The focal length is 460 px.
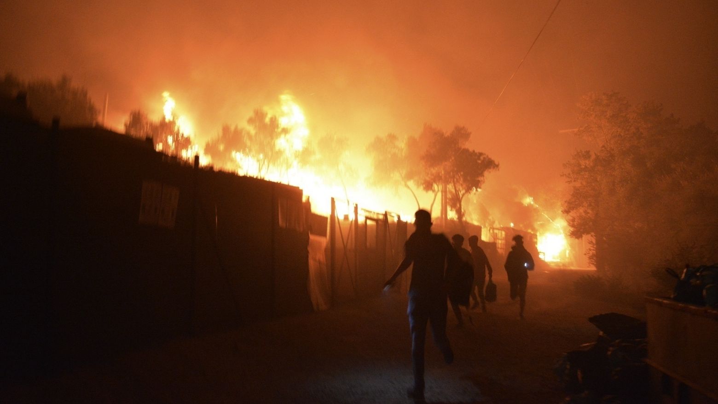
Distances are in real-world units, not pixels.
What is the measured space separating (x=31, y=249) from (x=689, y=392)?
605 cm

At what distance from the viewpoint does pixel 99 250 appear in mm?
5223

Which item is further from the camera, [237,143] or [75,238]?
[237,143]

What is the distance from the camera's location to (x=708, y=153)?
2714cm

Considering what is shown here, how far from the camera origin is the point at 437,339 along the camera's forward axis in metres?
5.21

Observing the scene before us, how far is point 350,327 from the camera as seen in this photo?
29.7 ft

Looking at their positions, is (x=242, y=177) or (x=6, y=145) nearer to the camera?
(x=6, y=145)

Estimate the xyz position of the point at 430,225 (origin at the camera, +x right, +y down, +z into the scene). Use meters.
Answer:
(0.85, 0.27, 5.47)

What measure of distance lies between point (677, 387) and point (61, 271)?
5878 mm

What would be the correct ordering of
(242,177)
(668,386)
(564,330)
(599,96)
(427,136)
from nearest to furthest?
(668,386) < (242,177) < (564,330) < (599,96) < (427,136)

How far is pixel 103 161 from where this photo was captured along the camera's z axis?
532 cm

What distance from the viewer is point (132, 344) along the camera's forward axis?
18.5 feet

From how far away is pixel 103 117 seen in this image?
33.8m

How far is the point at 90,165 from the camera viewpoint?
17.0ft

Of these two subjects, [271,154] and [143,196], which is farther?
[271,154]

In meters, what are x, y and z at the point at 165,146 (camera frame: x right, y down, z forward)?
(-15.05, -4.34, 35.94)

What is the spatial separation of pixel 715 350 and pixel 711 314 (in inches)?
9.8

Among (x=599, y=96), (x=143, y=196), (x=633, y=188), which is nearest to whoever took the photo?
(x=143, y=196)

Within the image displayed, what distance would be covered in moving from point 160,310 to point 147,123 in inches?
1531

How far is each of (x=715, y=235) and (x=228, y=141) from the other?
40229 millimetres

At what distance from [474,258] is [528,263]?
1.26 m

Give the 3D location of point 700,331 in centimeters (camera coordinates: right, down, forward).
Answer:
(257, 98, 348)

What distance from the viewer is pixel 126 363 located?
520 centimetres
